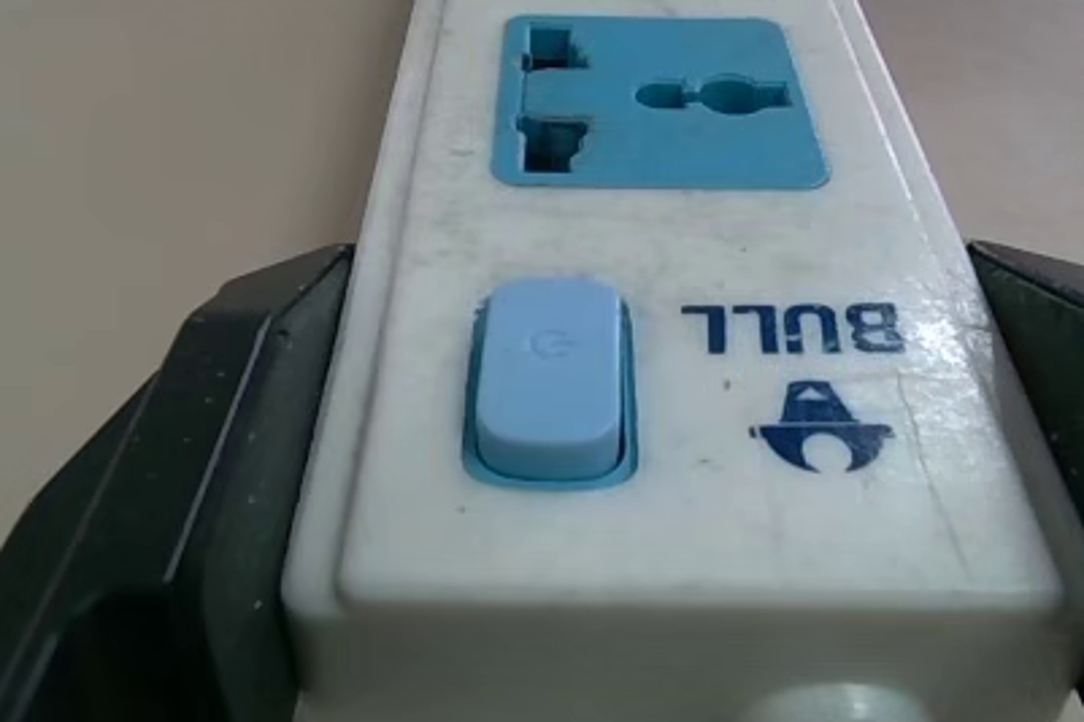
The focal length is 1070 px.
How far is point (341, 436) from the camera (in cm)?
8.0
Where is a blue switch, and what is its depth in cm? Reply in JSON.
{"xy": [552, 379], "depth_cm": 8.0}
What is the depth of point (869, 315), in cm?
8.9
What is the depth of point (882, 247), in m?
0.096
